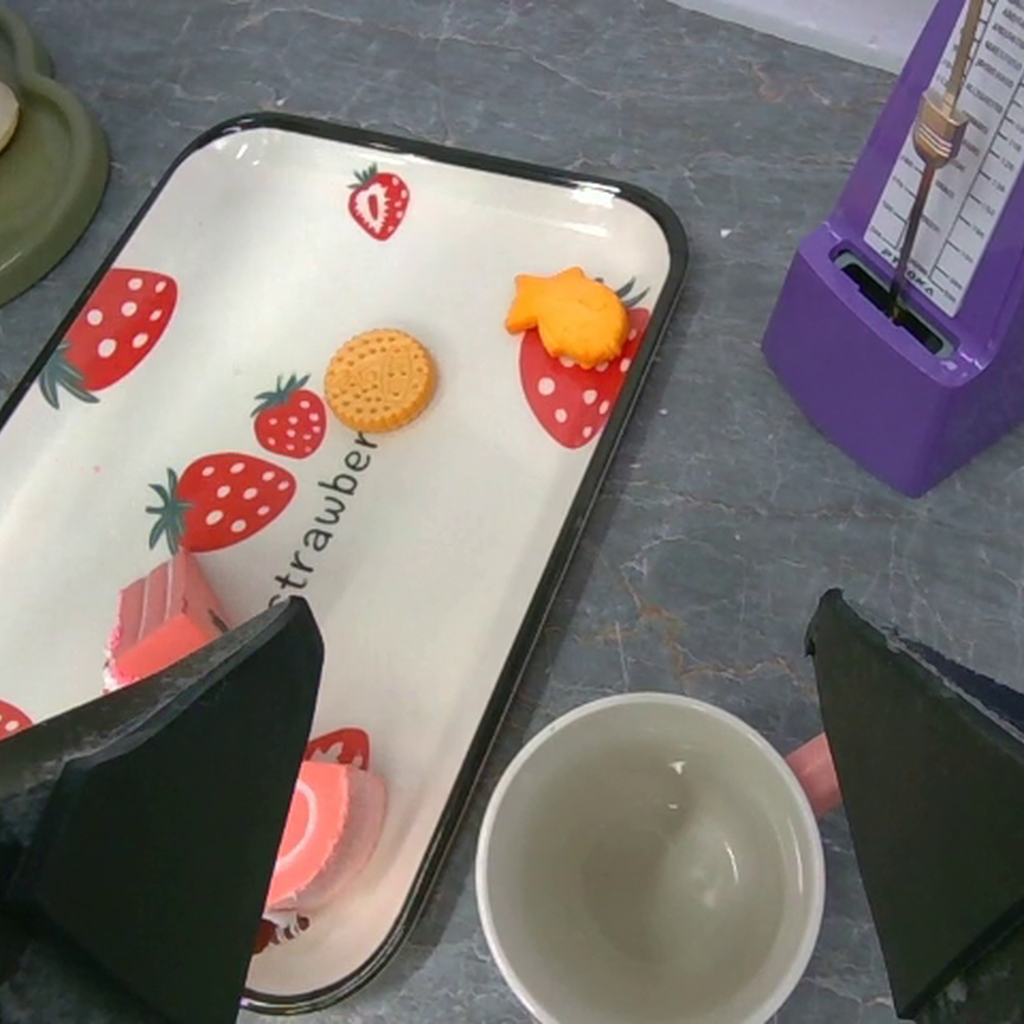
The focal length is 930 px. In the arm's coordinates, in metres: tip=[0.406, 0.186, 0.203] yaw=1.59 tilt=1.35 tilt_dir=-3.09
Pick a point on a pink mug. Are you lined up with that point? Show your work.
Pink mug: pixel (653, 856)
Spot straight below the gripper: (606, 748)
Error right in the image ≈ 0.011 m
Error up in the image ≈ -0.020 m
Image right, in the arm's axes = (cos(yaw), sin(yaw)) = (cos(1.59), sin(1.59)) = (-0.019, 1.000)
Image up, in the arm's axes = (-sin(yaw), cos(yaw)) = (-1.000, -0.019)
Move = error right × image right + error up × image up = 0.011 × (-0.019, 1.000) + (-0.020) × (-1.000, -0.019) = (0.020, 0.011) m
Goal = tip + move = (0.406, 0.186) + (0.020, 0.011) = (0.426, 0.197) m
Distance to move = √(0.020² + 0.011²) = 0.023 m
Lined up (within 0.02 m)? 0.023 ≥ 0.02, so no
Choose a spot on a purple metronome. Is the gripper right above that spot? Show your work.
Purple metronome: pixel (978, 237)
Spot straight below the gripper: (606, 748)
Error right in the image ≈ 0.115 m
Error up in the image ≈ 0.146 m
Image right, in the arm's axes = (cos(yaw), sin(yaw)) = (cos(1.59), sin(1.59)) = (-0.019, 1.000)
Image up, in the arm's axes = (-sin(yaw), cos(yaw)) = (-1.000, -0.019)
Move = error right × image right + error up × image up = 0.115 × (-0.019, 1.000) + 0.146 × (-1.000, -0.019) = (-0.148, 0.112) m
Goal = tip + move = (0.406, 0.186) + (-0.148, 0.112) = (0.258, 0.298) m
Distance to move = √((-0.148)² + 0.112²) = 0.186 m
Lined up (within 0.02 m)? 0.186 ≥ 0.02, so no
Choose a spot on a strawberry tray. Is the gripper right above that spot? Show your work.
Strawberry tray: pixel (423, 515)
Spot straight below the gripper: (606, 748)
Error right in the image ≈ -0.079 m
Error up in the image ≈ 0.114 m
Image right, in the arm's axes = (cos(yaw), sin(yaw)) = (cos(1.59), sin(1.59)) = (-0.019, 1.000)
Image up, in the arm's axes = (-sin(yaw), cos(yaw)) = (-1.000, -0.019)
Move = error right × image right + error up × image up = -0.079 × (-0.019, 1.000) + 0.114 × (-1.000, -0.019) = (-0.112, -0.081) m
Goal = tip + move = (0.406, 0.186) + (-0.112, -0.081) = (0.294, 0.105) m
Distance to move = √((-0.112)² + (-0.081)²) = 0.138 m
Lined up (within 0.02 m)? 0.138 ≥ 0.02, so no
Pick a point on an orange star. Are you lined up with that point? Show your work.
Orange star: pixel (570, 318)
Spot straight below the gripper: (606, 748)
Error right in the image ≈ -0.017 m
Error up in the image ≈ 0.190 m
Image right, in the arm's axes = (cos(yaw), sin(yaw)) = (cos(1.59), sin(1.59)) = (-0.019, 1.000)
Image up, in the arm's axes = (-sin(yaw), cos(yaw)) = (-1.000, -0.019)
Move = error right × image right + error up × image up = -0.017 × (-0.019, 1.000) + 0.190 × (-1.000, -0.019) = (-0.190, -0.021) m
Goal = tip + move = (0.406, 0.186) + (-0.190, -0.021) = (0.216, 0.165) m
Distance to move = √((-0.190)² + (-0.021)²) = 0.191 m
Lined up (within 0.02 m)? 0.191 ≥ 0.02, so no
